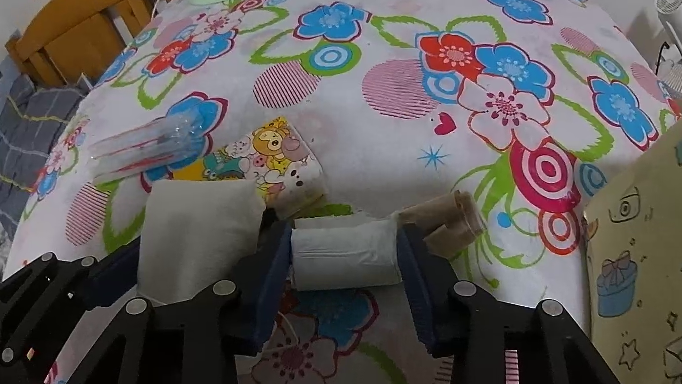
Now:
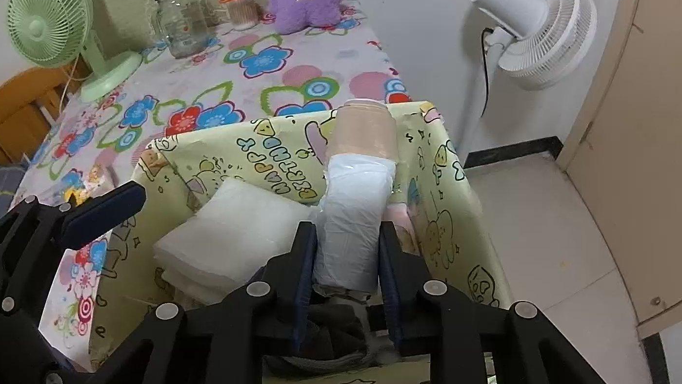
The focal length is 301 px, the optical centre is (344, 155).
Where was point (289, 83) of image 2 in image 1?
[575, 47]
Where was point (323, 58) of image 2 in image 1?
[586, 29]
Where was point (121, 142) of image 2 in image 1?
[315, 60]
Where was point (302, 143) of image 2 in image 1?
out of view
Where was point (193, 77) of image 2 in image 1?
out of view
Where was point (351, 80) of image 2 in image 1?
[630, 68]
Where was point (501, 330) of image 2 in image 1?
on the gripper
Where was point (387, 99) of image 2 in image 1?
[667, 104]
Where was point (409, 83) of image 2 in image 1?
hidden
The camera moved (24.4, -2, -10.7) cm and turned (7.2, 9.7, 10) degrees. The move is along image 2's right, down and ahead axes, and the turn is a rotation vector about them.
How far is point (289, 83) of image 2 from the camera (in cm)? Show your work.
In image 1: (575, 47)
Lens distortion: too large to triangulate
Depth by eye ≈ 38.0 cm
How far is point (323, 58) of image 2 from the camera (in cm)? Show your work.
In image 1: (586, 29)
Lens distortion: too large to triangulate
Depth by eye ≈ 41.5 cm
